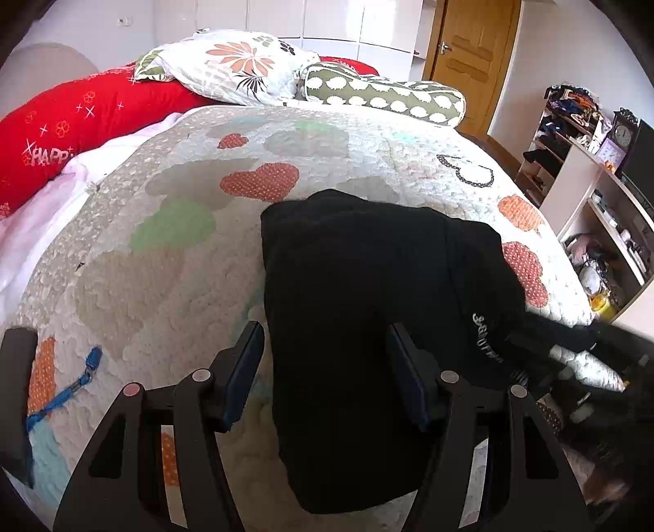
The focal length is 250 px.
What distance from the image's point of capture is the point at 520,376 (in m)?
0.098

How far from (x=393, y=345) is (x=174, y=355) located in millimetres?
134

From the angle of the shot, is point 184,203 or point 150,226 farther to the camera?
point 184,203

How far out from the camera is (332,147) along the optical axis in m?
0.335

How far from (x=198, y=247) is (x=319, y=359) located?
5.90 inches

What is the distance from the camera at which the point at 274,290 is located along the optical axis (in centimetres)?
13.9

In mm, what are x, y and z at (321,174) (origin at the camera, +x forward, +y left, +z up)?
(288, 3, 111)

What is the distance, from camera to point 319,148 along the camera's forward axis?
332 mm

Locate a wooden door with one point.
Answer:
[470,53]

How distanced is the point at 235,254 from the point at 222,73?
19.58 inches

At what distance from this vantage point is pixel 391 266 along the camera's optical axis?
0.144 metres

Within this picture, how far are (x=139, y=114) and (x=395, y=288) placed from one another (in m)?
0.661

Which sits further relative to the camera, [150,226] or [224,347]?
[150,226]

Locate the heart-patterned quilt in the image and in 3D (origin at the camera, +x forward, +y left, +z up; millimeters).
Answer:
(164,246), at (196, 146, 20)

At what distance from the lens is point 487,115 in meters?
2.129

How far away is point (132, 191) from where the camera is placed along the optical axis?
0.252m

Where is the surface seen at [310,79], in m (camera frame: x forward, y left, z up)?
(0.465, 0.032, 0.437)

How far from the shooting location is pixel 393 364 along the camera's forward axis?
3.81 inches

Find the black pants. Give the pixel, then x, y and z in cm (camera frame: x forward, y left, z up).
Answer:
(368, 307), at (12.8, -2.3, -2.1)

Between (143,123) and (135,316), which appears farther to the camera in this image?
(143,123)

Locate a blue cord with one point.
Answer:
(66,393)
